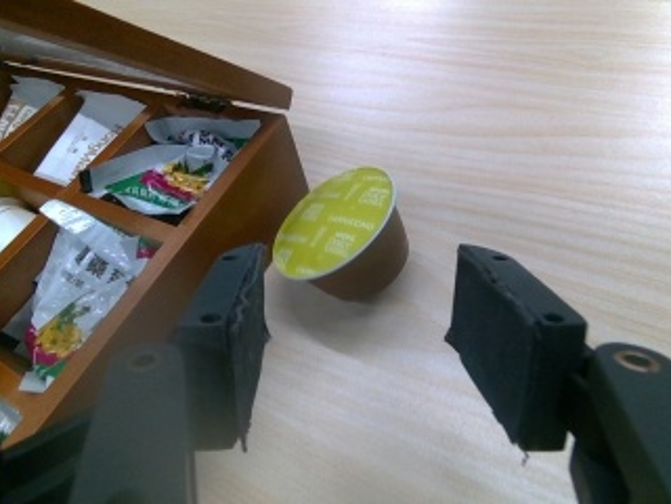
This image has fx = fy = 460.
depth from camera for the point at (401, 286)
Roughly is fine.
19 cm
Is the point at (533, 313) farther from the camera than the point at (447, 72), or is it the other way around?
The point at (447, 72)
How far back from the lens is the point at (114, 456)? Roughly is fine.
5 cm
Which object, the point at (542, 463) or the point at (646, 206), has more distance to the camera?
The point at (646, 206)
